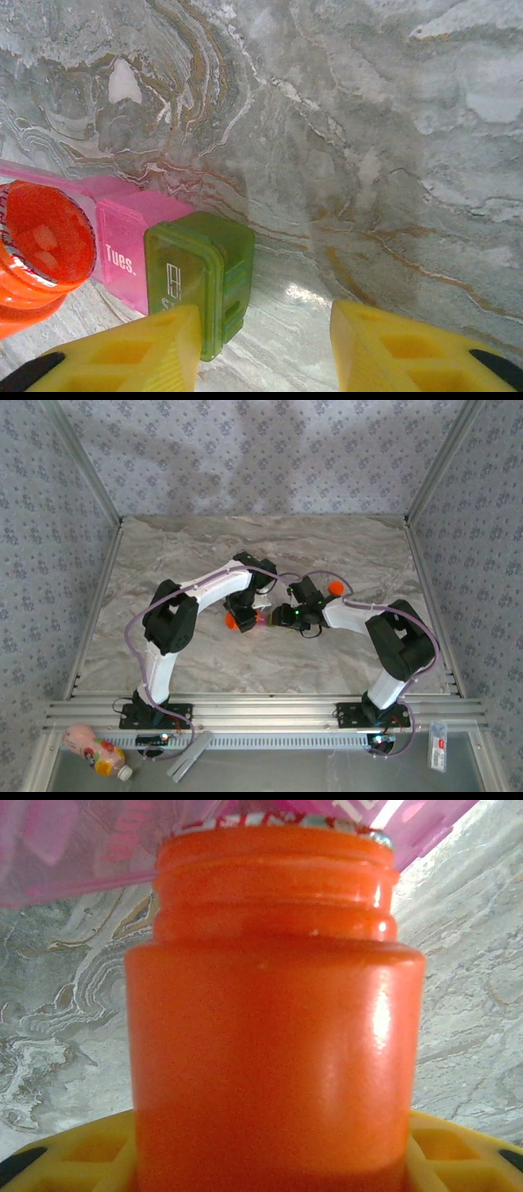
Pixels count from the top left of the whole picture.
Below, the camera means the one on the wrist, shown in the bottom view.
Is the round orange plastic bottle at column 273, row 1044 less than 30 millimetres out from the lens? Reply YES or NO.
NO
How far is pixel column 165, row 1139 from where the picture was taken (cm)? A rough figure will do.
Depth: 6 centimetres.
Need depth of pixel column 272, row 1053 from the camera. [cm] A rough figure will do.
About 5 centimetres.
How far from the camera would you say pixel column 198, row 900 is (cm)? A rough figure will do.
It's 6 centimetres away.
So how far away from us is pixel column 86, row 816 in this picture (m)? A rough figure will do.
About 0.09 metres.
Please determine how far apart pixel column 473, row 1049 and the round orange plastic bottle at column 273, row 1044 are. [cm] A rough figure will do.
Straight line: 13 centimetres.
